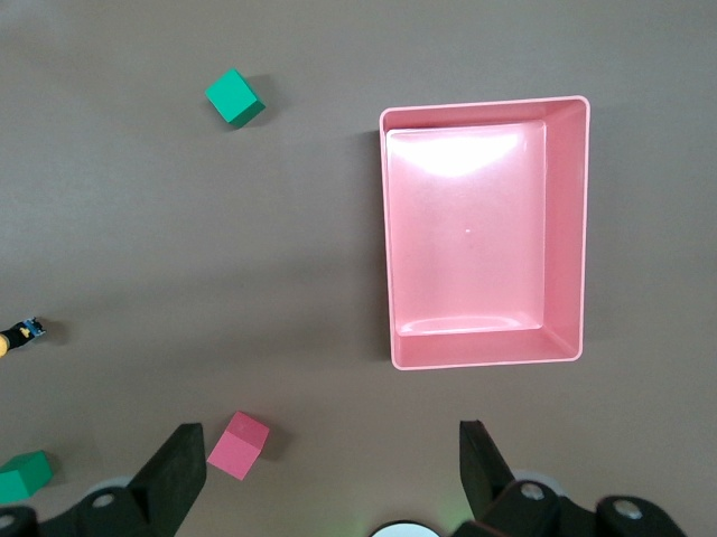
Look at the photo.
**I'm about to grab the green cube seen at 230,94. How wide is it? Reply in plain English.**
I'd say 50 mm.

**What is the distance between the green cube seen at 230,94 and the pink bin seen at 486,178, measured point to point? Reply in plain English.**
That's roughly 356 mm.

